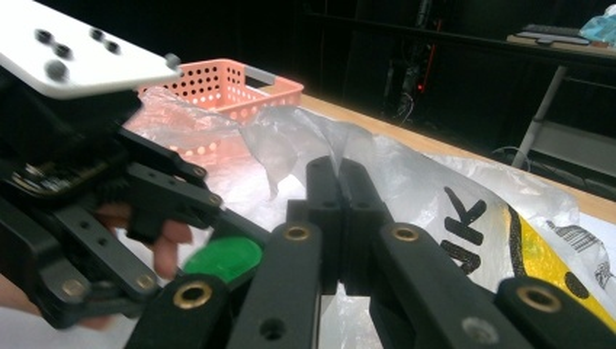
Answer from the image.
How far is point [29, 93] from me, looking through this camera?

102 millimeters

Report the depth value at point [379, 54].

1605 millimeters

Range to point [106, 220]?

172 millimeters

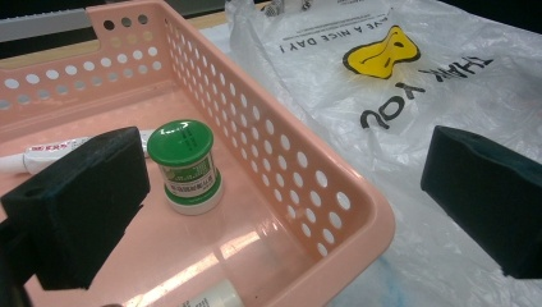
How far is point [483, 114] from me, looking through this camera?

278 millimeters

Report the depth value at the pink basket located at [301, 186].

153 millimeters

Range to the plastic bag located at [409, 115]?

275 millimeters

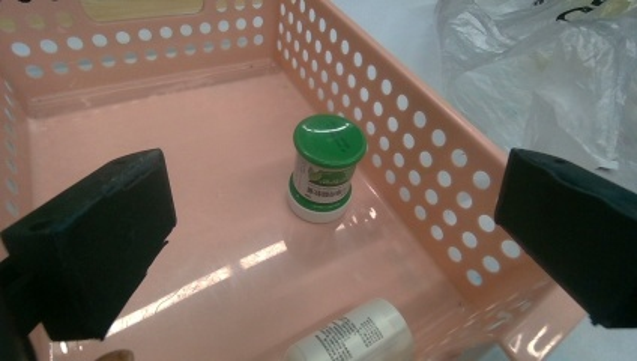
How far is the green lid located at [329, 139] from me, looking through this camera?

174 millimeters

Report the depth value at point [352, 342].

135 millimeters

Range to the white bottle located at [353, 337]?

136 millimeters

